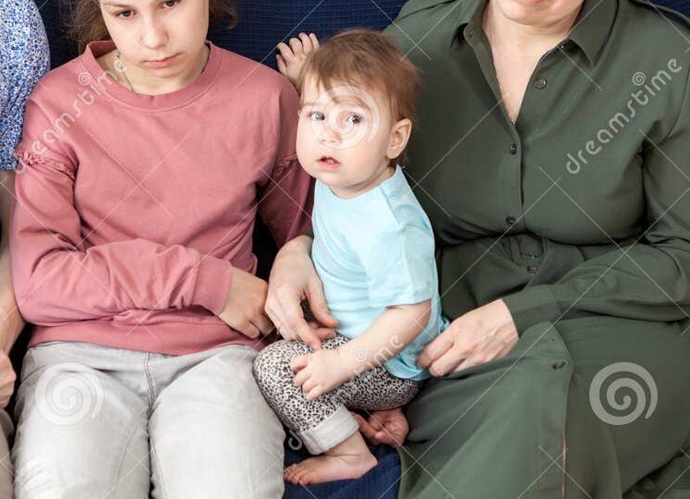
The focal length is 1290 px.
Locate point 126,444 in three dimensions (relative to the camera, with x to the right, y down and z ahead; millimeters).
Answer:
(-287, 257, 1666)

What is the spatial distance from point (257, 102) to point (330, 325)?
0.34m

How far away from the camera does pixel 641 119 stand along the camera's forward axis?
1841 millimetres

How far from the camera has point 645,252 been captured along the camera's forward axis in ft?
6.10

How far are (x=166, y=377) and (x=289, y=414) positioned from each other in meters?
0.18

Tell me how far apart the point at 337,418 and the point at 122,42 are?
0.59 metres

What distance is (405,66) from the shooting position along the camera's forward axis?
1733 millimetres

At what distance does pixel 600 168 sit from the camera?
1.85m

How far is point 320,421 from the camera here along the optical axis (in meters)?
1.74

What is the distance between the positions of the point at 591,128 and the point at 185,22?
1.93 feet

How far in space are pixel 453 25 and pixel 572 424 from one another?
60 centimetres

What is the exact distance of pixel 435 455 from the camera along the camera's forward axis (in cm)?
177

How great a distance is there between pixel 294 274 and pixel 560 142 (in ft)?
1.37

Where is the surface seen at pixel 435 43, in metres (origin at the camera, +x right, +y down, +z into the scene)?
(0.13, -0.30, 1.90)

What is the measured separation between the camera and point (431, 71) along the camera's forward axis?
1897 mm

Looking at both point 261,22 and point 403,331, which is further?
point 261,22

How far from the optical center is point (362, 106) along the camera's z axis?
1703 mm

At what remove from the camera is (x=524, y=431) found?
164 centimetres

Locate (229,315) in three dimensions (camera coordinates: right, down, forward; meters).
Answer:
(-0.16, 0.09, 1.81)
